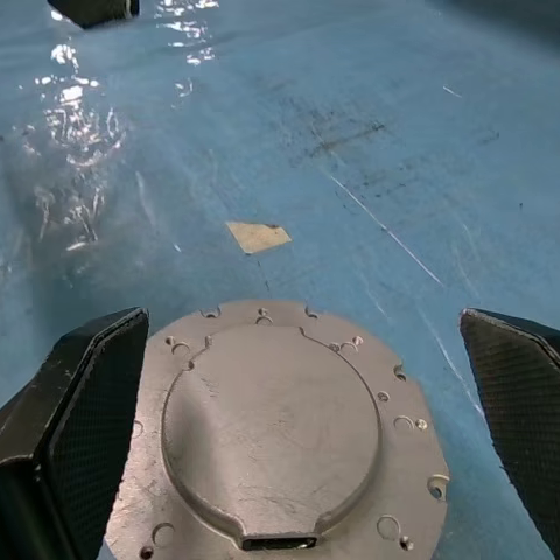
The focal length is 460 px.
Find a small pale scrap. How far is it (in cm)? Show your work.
Position in the image: (259, 237)
Edge pixels: (235, 238), (291, 241)
Span in the image = √((291 − 235)² + (241 − 238)²) = 56 px
Real span ≈ 2.9 cm
Distance from the camera = focal length × real span / span in the image = 460 × 2.9 / 56 = 23.8 cm
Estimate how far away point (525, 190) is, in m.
0.249
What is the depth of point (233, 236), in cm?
24.2
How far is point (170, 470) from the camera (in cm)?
10.9
